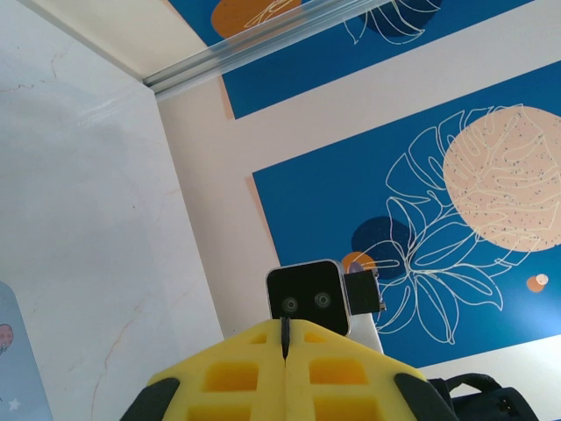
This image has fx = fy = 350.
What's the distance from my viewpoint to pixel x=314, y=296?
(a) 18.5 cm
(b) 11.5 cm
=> a
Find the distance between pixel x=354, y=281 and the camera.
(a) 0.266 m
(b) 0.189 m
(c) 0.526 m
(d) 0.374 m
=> b
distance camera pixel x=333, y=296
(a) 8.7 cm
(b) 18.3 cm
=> b
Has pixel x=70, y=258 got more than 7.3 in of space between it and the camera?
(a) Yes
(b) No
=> a
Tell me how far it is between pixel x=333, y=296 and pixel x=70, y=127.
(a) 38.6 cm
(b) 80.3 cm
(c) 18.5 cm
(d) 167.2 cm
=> a
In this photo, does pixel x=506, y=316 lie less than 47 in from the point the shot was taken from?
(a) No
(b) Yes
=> b
